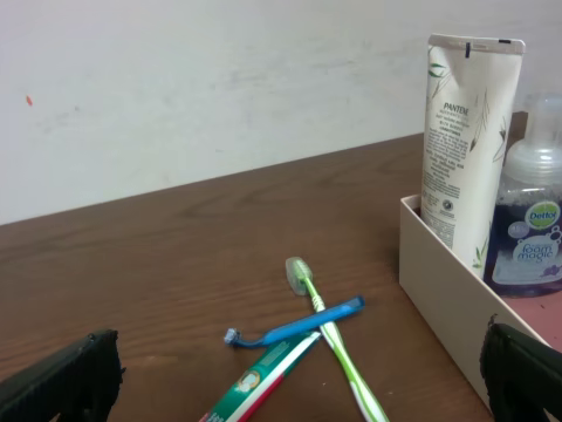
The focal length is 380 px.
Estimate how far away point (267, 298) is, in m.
0.367
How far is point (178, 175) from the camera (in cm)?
61.0
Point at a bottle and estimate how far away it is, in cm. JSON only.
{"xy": [546, 192], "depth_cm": 27.3}
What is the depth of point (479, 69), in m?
0.220
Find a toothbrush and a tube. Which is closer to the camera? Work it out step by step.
Toothbrush: pixel (309, 322), depth ≈ 31.3 cm
Tube: pixel (473, 63), depth ≈ 22.3 cm
Comparison: 22.3 < 31.3
Answer: tube
